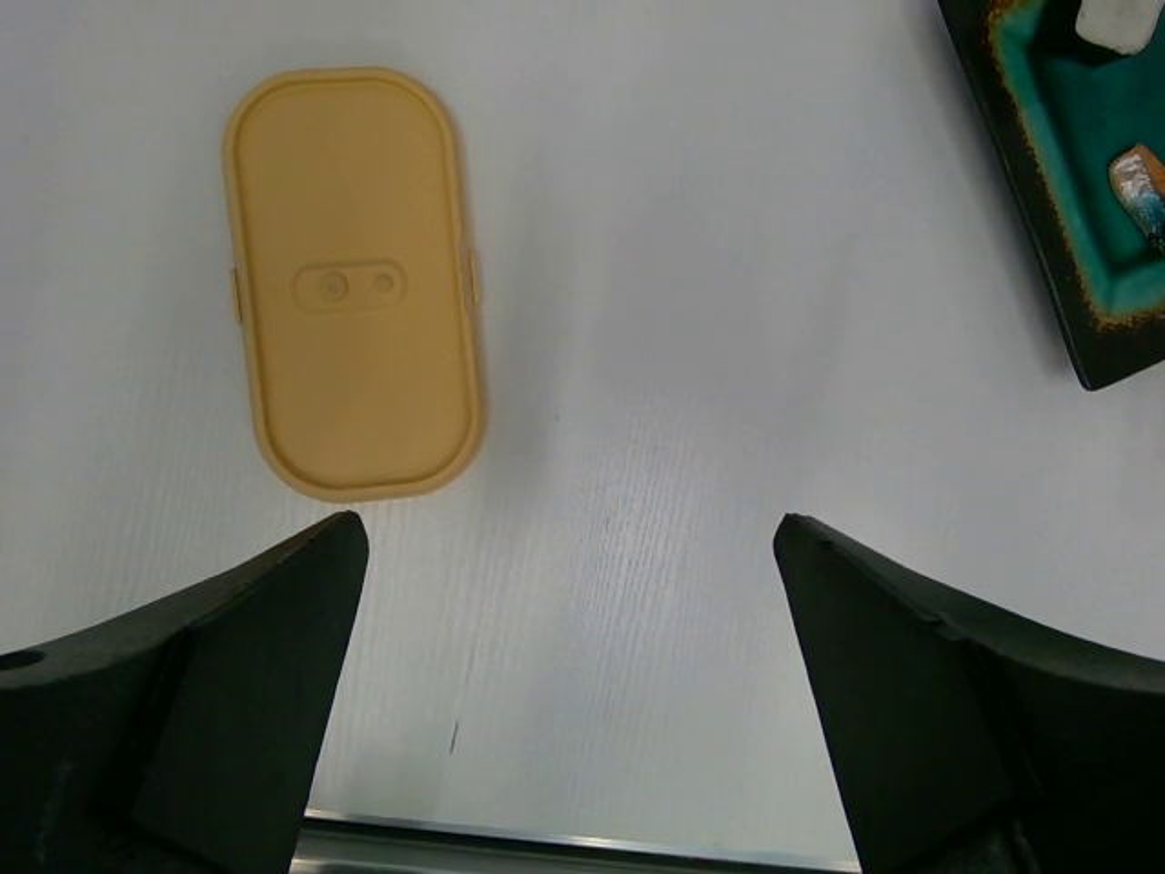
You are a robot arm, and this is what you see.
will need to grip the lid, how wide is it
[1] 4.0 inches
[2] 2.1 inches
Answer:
[1] 4.0 inches
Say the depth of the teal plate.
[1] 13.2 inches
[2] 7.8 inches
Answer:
[1] 13.2 inches
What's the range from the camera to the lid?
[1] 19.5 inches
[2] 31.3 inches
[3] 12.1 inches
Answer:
[3] 12.1 inches
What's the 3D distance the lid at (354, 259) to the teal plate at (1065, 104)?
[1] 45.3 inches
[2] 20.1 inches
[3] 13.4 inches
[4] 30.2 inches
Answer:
[3] 13.4 inches
